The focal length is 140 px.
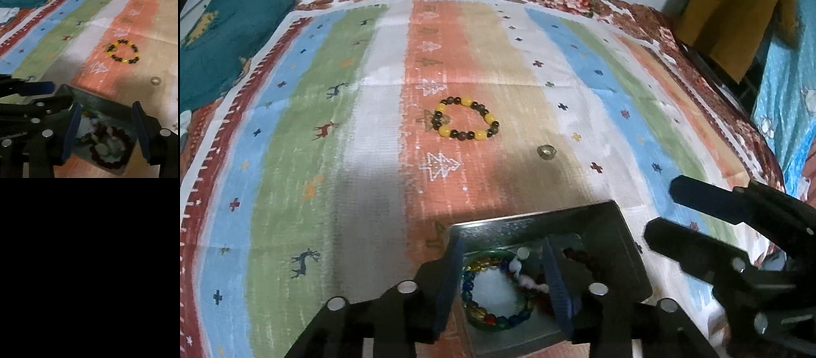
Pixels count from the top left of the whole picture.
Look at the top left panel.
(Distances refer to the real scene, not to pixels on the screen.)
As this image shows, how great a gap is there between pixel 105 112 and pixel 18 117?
160 mm

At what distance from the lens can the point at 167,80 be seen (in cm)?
26.8

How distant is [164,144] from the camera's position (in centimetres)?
6.7

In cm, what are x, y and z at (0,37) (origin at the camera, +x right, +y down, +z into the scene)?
(-38.4, -19.8, 49.2)

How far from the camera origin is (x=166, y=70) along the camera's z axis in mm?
282

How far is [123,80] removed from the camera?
29.3cm

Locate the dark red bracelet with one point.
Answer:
(109, 147)

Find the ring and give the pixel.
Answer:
(155, 81)

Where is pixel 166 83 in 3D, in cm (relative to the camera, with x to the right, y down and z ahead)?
(16.0, -0.8, 26.5)

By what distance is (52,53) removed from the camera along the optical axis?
0.38 meters

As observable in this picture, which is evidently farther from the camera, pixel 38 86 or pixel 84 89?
pixel 84 89

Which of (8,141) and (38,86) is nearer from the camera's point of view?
(8,141)

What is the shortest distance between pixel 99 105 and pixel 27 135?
0.15m

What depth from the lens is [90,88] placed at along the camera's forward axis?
0.974 feet

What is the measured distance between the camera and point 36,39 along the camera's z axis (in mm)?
437

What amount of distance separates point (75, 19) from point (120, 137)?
412mm

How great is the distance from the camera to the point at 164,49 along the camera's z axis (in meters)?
0.32

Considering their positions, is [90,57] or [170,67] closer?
[170,67]

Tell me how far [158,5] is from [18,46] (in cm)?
54.1

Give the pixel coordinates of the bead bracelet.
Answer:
(124, 54)
